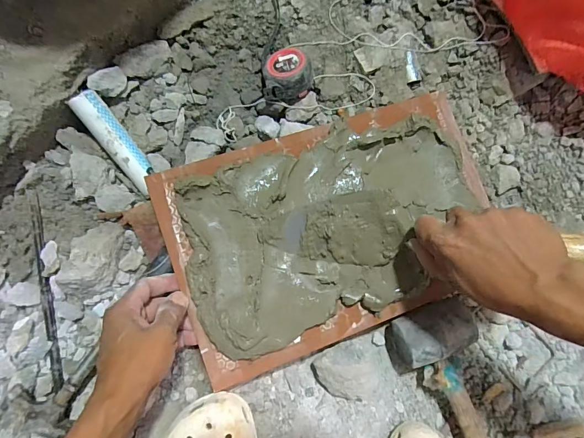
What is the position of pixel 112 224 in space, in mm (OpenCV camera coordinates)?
(-213, 7, 435)

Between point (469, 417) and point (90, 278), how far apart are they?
0.47m

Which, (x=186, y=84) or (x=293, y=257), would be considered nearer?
(x=293, y=257)

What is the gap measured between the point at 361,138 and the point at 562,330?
0.914 feet

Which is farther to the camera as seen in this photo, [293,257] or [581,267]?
[293,257]

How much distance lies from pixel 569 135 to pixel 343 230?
0.35m

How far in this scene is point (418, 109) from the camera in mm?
482

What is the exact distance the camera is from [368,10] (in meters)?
0.48

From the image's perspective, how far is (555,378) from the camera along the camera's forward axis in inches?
18.86

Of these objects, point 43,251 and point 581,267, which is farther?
point 43,251

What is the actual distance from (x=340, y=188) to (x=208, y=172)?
0.516ft

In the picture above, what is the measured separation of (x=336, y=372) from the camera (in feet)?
1.38

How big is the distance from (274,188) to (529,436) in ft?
1.48

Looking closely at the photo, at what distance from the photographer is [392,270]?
42.8 centimetres

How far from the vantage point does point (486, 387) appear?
0.48 metres

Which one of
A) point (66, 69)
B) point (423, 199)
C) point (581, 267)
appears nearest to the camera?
point (581, 267)

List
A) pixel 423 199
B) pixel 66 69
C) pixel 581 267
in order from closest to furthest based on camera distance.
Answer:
pixel 581 267
pixel 66 69
pixel 423 199

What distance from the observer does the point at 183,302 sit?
1.283 ft

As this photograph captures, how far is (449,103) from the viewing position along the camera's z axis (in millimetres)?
500

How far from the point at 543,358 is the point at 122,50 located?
66.0 cm

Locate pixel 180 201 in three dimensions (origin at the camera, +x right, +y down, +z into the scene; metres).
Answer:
(-0.125, -0.020, 0.412)

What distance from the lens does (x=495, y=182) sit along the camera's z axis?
0.50 metres

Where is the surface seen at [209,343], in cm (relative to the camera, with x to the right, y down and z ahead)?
(-9.0, 13.6, 39.7)
